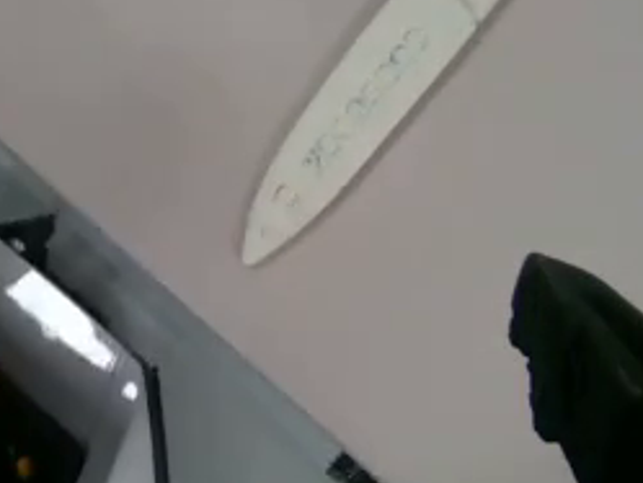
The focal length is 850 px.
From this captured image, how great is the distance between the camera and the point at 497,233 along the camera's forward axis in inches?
10.94

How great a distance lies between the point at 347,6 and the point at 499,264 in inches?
3.73

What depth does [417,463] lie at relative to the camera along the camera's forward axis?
272mm

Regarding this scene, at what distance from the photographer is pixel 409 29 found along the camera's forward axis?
0.280 meters

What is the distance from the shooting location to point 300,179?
0.274 m

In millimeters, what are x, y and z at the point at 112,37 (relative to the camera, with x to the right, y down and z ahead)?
(-70, -68, 279)

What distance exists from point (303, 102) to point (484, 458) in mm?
125

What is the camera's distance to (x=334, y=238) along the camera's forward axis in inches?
10.81

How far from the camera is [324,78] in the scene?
0.923ft

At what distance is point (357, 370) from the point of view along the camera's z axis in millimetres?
273

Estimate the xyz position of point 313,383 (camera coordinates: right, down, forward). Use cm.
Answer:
(-0.3, 4.5, 27.2)

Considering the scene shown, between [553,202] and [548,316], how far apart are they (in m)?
0.165

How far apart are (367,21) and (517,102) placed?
0.172ft

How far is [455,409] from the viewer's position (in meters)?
0.274

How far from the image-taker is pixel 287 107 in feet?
0.918

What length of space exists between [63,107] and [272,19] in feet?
0.244

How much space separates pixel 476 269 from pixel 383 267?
28 mm

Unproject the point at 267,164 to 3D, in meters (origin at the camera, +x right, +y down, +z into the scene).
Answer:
(-0.018, -0.025, 0.278)
